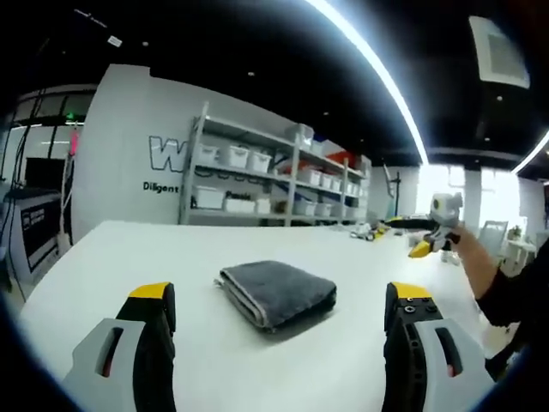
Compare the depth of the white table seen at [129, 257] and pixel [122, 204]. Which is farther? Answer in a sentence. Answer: Of the white table seen at [129, 257] and pixel [122, 204], the more remote from the camera is pixel [122, 204].
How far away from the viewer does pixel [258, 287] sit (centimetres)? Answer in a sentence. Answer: In camera coordinates, pixel [258, 287] has a depth of 27.6 cm.
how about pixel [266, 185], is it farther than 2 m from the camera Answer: Yes
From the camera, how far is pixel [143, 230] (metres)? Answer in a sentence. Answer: The z-distance from the camera to pixel [143, 230] is 0.625 m.
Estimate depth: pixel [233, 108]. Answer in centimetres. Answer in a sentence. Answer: Pixel [233, 108] appears at a camera distance of 269.1 cm.
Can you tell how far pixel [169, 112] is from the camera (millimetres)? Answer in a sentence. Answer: In camera coordinates, pixel [169, 112] has a depth of 2033 mm.
